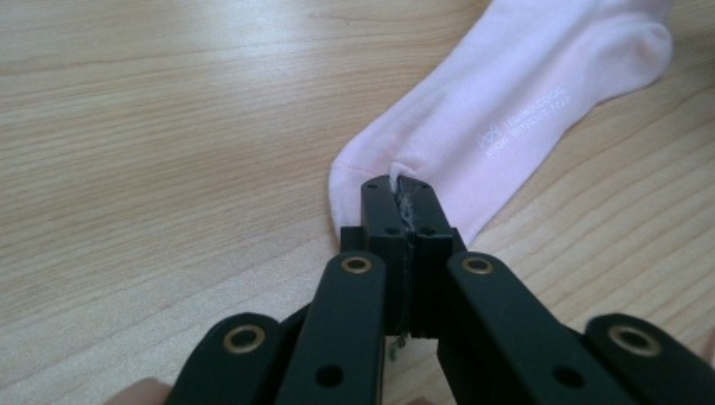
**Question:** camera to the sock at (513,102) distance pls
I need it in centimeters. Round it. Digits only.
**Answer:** 14

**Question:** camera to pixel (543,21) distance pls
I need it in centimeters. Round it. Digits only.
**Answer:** 16

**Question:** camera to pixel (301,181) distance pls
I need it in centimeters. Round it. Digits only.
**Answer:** 12

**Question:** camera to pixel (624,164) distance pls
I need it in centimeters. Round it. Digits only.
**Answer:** 14

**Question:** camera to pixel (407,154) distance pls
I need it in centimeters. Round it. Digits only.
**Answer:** 11

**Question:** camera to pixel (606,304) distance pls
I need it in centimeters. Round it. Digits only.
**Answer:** 11

